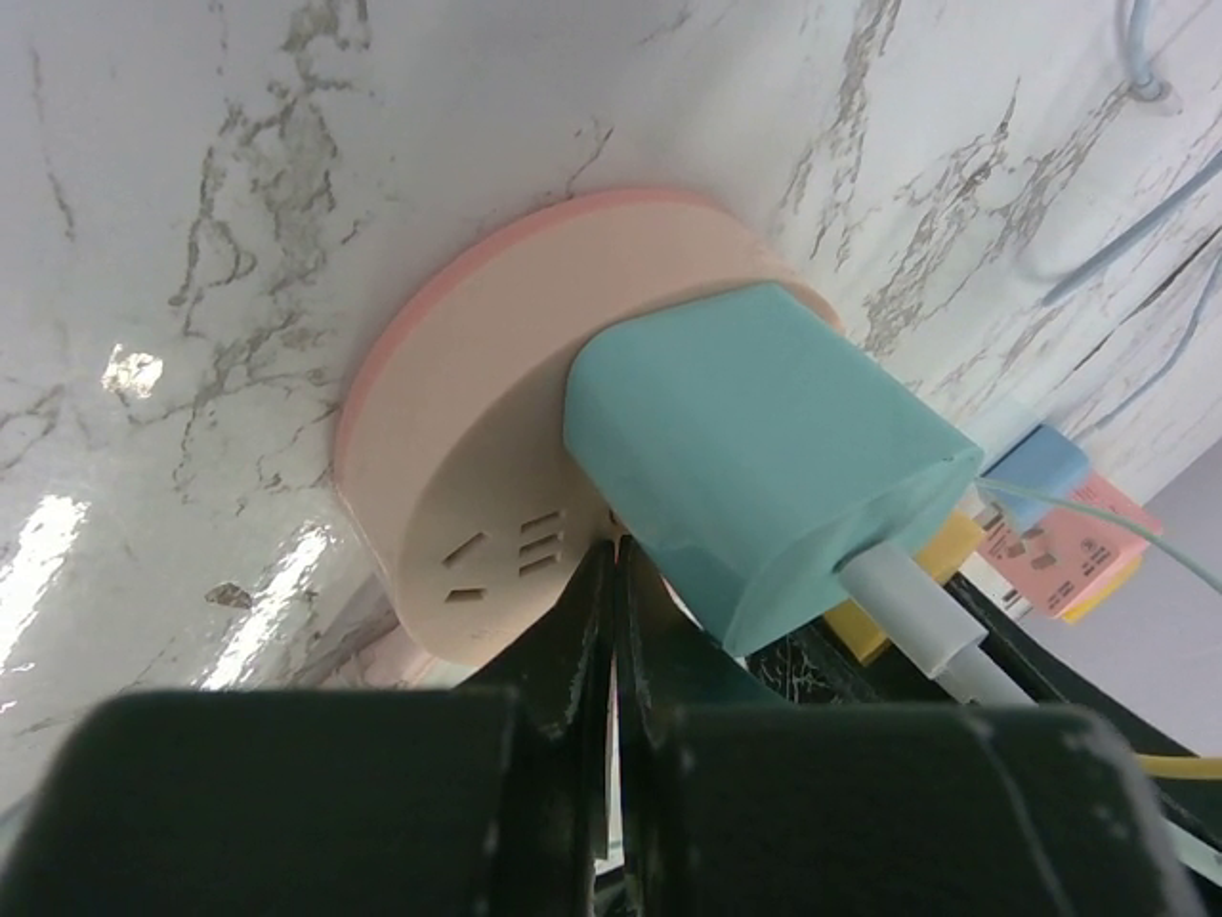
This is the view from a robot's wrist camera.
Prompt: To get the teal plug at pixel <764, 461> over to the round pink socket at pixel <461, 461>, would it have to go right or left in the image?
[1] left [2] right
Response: 1

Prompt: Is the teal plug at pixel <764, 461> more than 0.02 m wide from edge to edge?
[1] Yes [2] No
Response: 1

